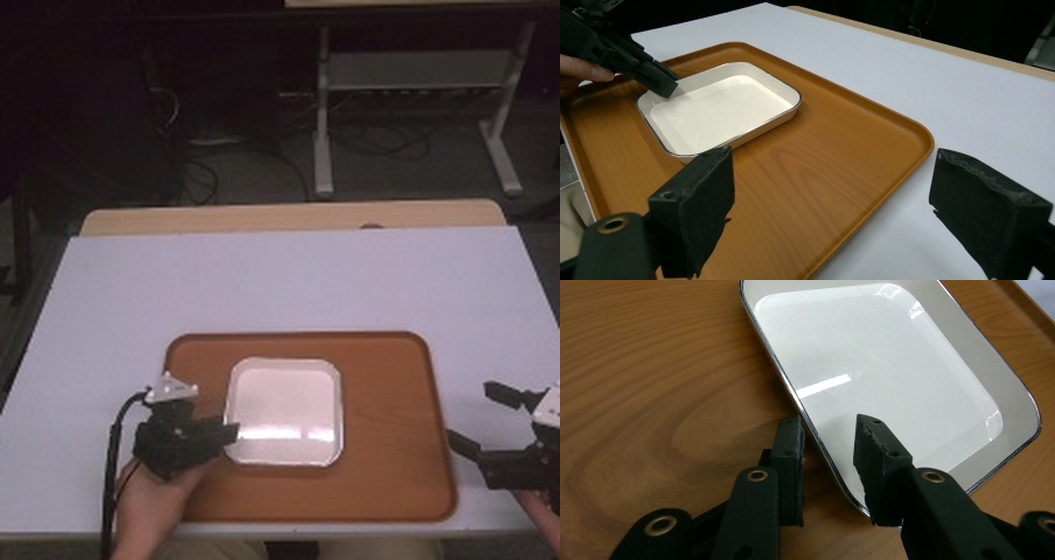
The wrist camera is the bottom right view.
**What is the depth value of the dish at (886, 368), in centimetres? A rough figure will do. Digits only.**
16

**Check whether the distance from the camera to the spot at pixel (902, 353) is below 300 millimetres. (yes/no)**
yes

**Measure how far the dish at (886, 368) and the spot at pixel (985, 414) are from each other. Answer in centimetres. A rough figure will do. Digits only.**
8

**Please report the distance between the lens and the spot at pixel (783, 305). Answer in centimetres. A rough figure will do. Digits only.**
16

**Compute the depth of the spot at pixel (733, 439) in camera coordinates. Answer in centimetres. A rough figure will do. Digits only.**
11

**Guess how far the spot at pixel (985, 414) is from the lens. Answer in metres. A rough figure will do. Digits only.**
0.17

